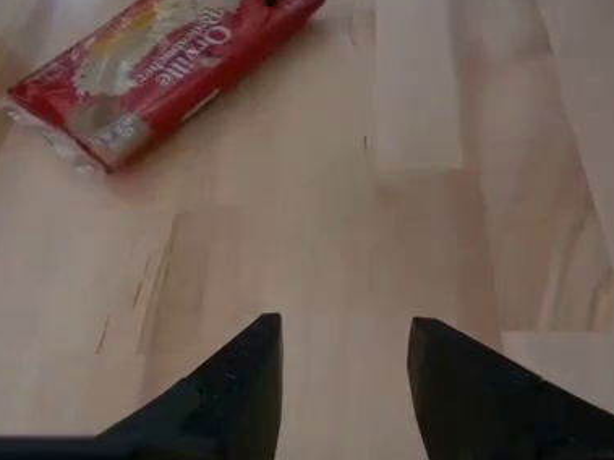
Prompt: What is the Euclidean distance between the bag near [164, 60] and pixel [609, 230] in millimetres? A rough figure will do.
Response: 234

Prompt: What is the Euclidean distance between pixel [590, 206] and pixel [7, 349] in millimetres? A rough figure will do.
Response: 256

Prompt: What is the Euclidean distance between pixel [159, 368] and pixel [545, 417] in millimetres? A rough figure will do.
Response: 170

